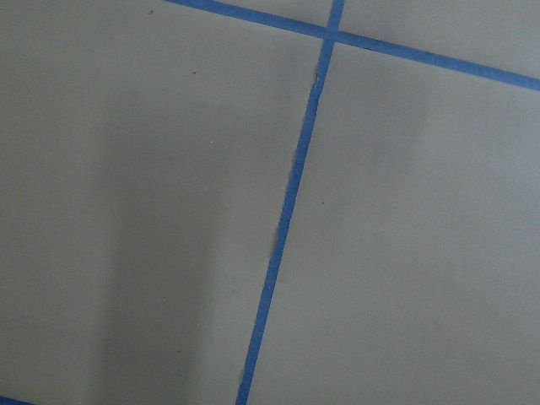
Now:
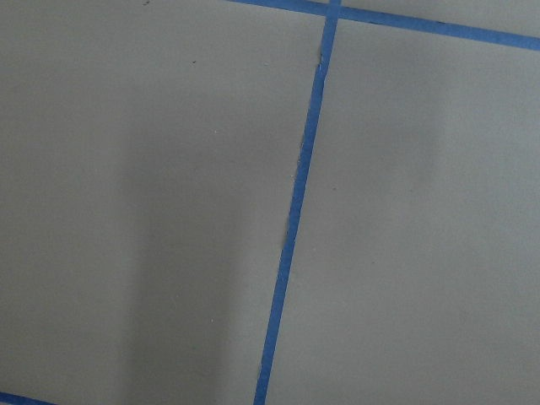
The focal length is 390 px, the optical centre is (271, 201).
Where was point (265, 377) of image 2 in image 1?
[247, 382]
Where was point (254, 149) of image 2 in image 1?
[248, 161]
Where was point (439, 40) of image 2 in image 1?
[427, 68]
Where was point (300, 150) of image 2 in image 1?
[293, 164]
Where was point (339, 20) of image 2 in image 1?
[336, 44]
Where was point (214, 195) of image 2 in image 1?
[207, 203]
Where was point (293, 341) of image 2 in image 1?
[276, 347]
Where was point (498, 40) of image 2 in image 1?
[480, 72]
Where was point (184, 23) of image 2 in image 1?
[186, 34]
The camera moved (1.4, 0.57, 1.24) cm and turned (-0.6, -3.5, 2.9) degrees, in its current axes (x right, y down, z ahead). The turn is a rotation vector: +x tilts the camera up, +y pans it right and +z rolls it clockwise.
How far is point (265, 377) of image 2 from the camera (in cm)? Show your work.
Match in image 1: (247, 382)
Lens distortion: small
Without the rotation = (247, 382) rotated by (0.6, 3.5, -2.9) degrees = (280, 377)
Parallax in x = 280 − 265 = 15 px
Pixels from centre = 280 − 271 = 9 px
Depth = (focal length × move right − pixels from centre × move ahead) ÷ parallax = (390 × 1.4 − 9 × 1.24) ÷ 15 = (546 − 11.16) ÷ 15 = 534.84 ÷ 15 = 35.7 cm
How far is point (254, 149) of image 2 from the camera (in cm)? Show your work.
Match in image 1: (248, 161)
Lens distortion: small
Without the rotation = (248, 161) rotated by (0.6, 3.5, -2.9) degrees = (270, 158)
Parallax in x = 270 − 254 = 16 px
Pixels from centre = 270 − 271 = -1 px
Depth = (focal length × move right − pixels from centre × move ahead) ÷ parallax = (390 × 1.4 − (-1) × 1.24) ÷ 16 = (546 − (-1.24)) ÷ 16 = 547.24 ÷ 16 = 34.2 cm
